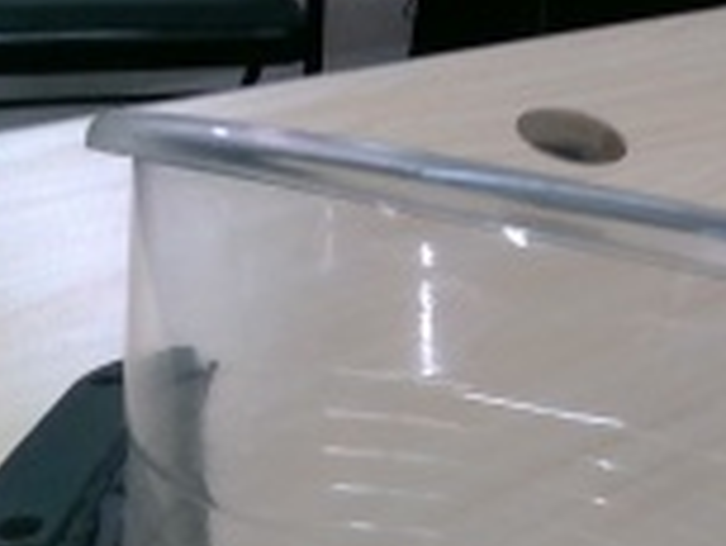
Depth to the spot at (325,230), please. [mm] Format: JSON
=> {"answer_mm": 61}
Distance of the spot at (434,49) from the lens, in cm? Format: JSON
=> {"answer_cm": 156.6}
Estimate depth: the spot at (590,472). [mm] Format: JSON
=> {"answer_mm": 59}
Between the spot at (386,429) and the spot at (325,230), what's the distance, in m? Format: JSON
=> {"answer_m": 0.012}
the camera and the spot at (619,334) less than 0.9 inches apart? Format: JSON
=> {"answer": false}
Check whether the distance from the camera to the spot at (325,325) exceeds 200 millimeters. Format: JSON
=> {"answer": false}
